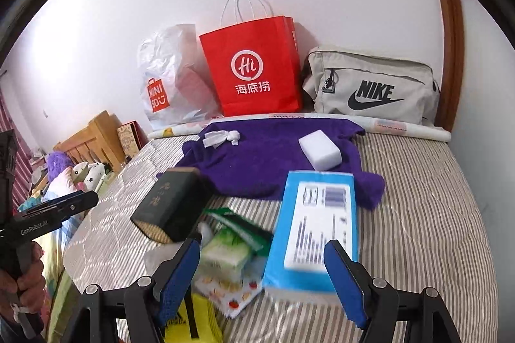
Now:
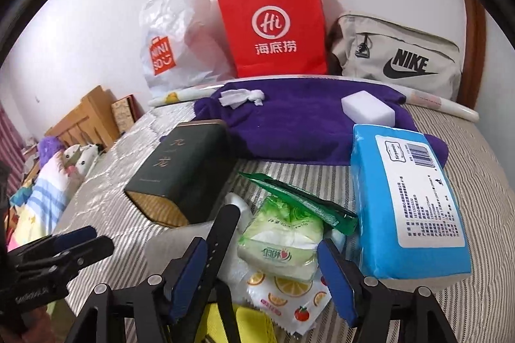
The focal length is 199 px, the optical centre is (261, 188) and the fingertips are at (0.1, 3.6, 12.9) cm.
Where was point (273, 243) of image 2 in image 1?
[216, 258]
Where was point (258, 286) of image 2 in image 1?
[208, 284]
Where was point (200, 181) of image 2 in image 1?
[180, 214]
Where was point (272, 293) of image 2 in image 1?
[216, 289]
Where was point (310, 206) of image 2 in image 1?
[246, 236]
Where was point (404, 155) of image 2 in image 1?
[317, 198]
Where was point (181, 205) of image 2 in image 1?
[167, 231]
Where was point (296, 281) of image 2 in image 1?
[231, 283]
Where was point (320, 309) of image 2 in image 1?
[246, 303]
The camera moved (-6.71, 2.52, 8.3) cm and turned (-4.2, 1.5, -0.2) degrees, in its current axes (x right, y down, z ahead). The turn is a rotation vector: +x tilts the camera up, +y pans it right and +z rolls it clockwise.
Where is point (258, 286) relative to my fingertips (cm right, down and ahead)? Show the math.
Same point in image 1: (208, 284)
Lens distortion: too large to triangulate
Depth: about 13.6 cm
Right of the camera: about -0.2 cm
Down from the camera: about 7.3 cm
Offset = (right, down, depth) - fingertips = (-0.2, 7.3, 13.6) - (0.1, 3.6, 12.9) = (-0.3, 3.7, 0.7) cm
Would closing now pinch that exact spot? no
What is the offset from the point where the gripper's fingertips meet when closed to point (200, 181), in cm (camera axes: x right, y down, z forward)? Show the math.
Same point in image 1: (180, 214)
Lens distortion: too large to triangulate
Depth: about 18.5 cm
Right of the camera: about -5.9 cm
Down from the camera: about -0.7 cm
Offset = (right, down, depth) - fingertips = (-5.9, -0.7, 18.5) - (0.1, 3.6, 12.9) = (-6.0, -4.3, 5.6) cm
Would closing now pinch that exact spot? no
